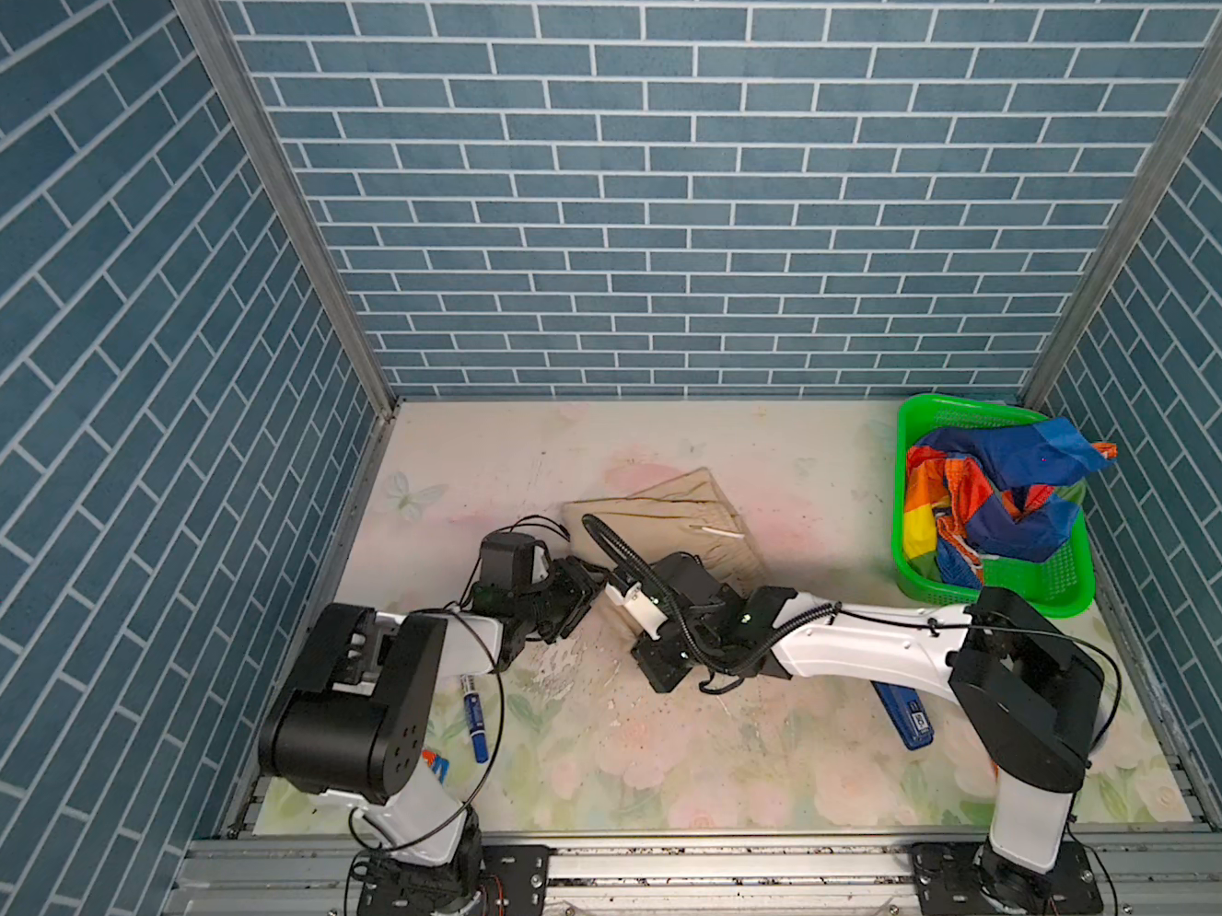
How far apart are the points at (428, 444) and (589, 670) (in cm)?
51.7
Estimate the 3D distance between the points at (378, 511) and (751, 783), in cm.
70.5
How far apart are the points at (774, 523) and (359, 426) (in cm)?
75.2
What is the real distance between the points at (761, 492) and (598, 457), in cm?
28.2
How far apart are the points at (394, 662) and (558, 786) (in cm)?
41.7
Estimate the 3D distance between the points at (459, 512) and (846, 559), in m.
0.61
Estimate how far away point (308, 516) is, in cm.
102.9
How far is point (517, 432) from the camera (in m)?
1.19
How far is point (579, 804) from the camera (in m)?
0.81
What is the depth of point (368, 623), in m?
0.54
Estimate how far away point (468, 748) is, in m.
0.85
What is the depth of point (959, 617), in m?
0.52
